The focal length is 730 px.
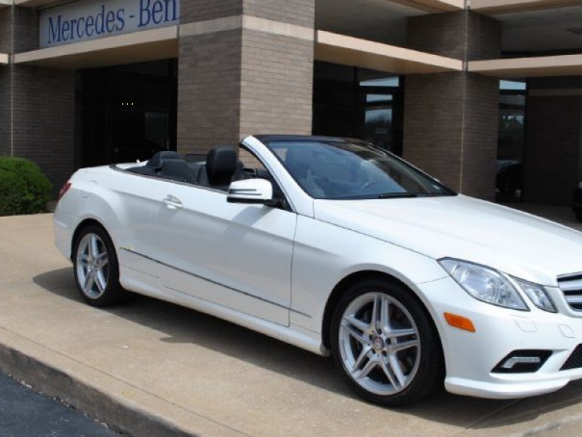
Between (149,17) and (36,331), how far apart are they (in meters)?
7.93

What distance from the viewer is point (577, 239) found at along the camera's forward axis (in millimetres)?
4593

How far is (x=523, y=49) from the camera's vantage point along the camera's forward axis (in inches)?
699

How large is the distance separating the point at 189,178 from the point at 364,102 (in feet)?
41.4

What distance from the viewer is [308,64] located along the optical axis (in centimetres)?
1094

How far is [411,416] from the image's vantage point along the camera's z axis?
3962mm

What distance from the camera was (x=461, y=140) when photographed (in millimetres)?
13588

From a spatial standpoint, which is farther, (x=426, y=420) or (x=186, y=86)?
(x=186, y=86)

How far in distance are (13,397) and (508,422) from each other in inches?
114

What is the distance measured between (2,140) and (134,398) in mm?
12500

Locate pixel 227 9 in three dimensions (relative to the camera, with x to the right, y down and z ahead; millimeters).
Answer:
(-906, -2989, 10381)

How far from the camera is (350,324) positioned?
4.20 metres

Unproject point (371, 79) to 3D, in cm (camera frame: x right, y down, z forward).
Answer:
(195, -336, 1750)

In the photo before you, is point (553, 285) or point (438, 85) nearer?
point (553, 285)

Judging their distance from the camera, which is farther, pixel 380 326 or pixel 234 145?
pixel 234 145

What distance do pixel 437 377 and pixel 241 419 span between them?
1.06m

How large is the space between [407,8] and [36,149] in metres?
8.06

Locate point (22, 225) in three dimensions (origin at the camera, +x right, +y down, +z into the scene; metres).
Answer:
(-4.10, 0.11, 11.31)

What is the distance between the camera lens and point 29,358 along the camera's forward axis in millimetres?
4734

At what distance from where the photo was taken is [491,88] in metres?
14.2

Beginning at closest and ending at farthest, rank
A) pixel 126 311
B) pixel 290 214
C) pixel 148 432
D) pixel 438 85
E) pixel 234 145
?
1. pixel 148 432
2. pixel 290 214
3. pixel 126 311
4. pixel 234 145
5. pixel 438 85

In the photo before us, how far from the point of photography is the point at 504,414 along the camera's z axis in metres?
4.01

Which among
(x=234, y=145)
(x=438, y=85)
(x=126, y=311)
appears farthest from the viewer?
(x=438, y=85)
